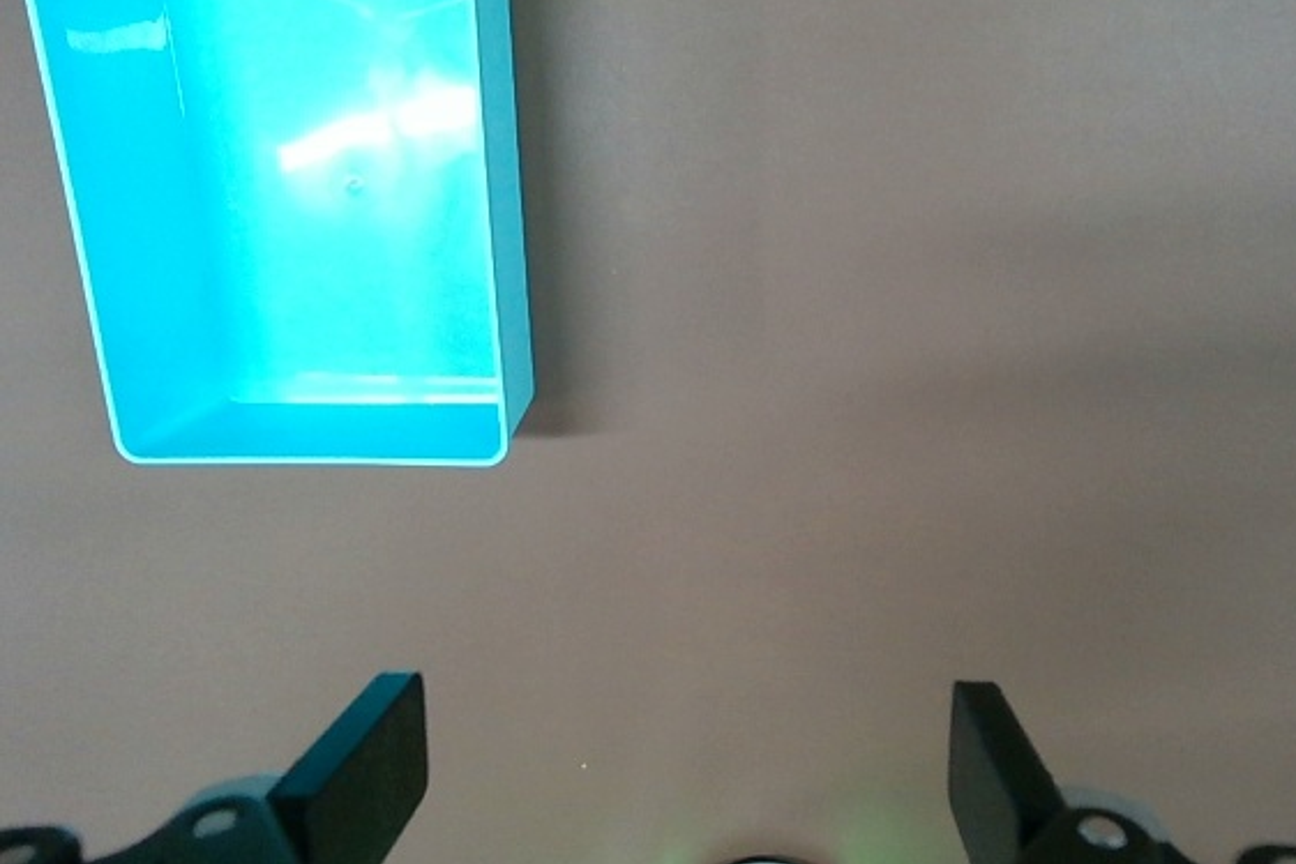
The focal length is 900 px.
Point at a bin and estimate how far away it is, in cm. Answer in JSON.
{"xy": [287, 164], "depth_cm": 59.5}
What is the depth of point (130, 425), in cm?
55.0
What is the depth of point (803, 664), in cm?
67.6
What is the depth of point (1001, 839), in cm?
12.0
